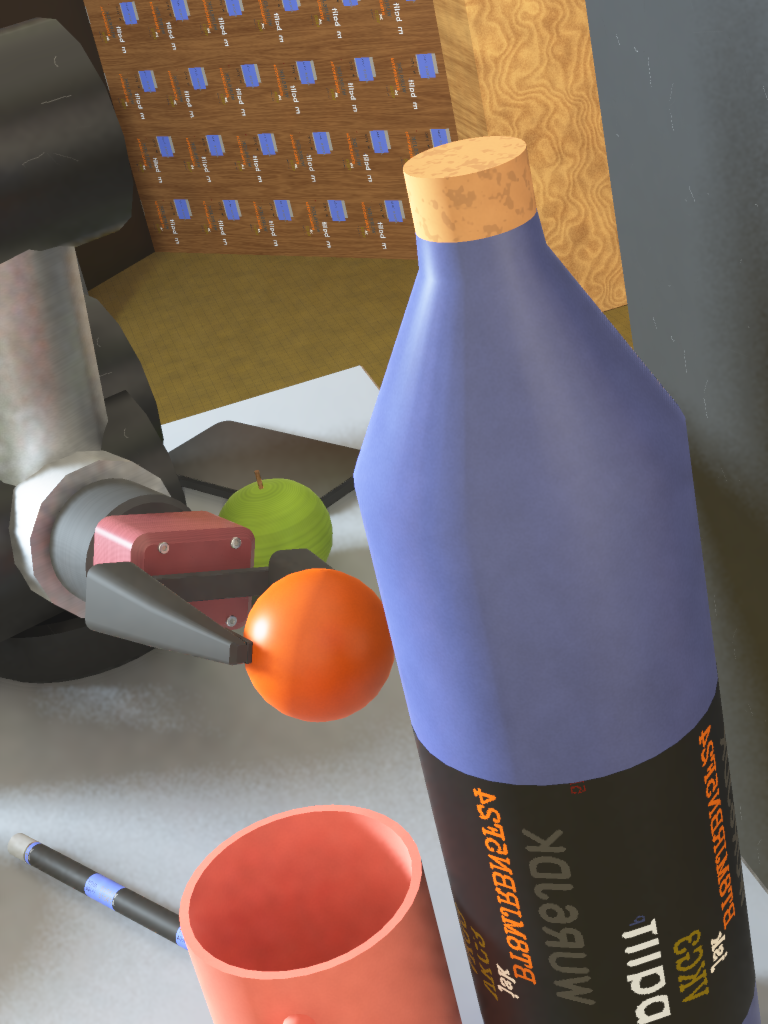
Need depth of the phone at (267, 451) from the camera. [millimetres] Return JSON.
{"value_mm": 980}

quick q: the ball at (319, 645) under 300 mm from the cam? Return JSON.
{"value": false}

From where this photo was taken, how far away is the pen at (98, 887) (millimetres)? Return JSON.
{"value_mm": 640}

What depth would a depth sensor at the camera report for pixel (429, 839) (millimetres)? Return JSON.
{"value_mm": 639}

